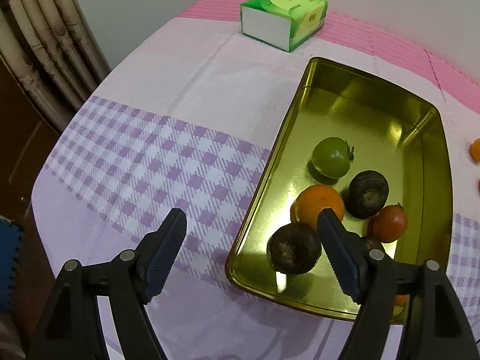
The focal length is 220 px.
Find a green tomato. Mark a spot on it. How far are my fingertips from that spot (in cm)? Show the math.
Where the fingertips would meet: pixel (251, 210), depth ≈ 13.1 cm
Green tomato: pixel (332, 154), depth ≈ 17.5 cm
Forward = object depth - fingertip depth = 17.5 - 13.1 = 4.4 cm
Right of the fingertips ≈ 6.9 cm
Down from the fingertips ≈ -3.4 cm
Straight-line distance = √(forward² + right² + down²) = √(4.4² + 6.9² + (-3.4)²) = 8.9 cm
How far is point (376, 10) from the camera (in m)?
0.334
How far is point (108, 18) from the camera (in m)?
0.588
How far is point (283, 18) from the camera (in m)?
0.255
